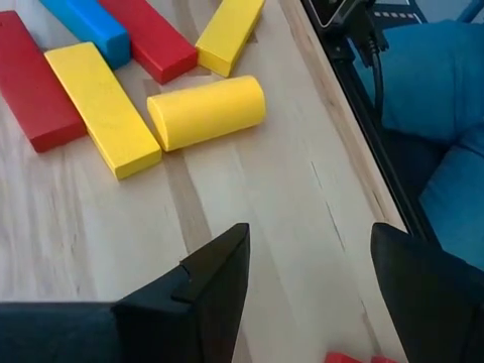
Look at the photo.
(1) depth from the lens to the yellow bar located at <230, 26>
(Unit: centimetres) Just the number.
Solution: 21.7
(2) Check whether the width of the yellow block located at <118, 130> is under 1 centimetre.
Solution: no
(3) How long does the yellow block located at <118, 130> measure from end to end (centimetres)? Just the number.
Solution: 7.8
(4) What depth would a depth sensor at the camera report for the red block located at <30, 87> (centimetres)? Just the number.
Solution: 15.8
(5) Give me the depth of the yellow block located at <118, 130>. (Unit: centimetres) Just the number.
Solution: 16.4
